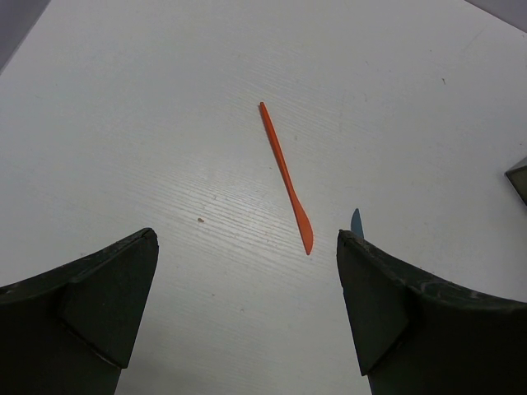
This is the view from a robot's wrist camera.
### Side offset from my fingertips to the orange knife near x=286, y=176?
39 millimeters to the right.

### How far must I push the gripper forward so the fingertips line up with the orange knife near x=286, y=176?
Roughly 181 millimeters.

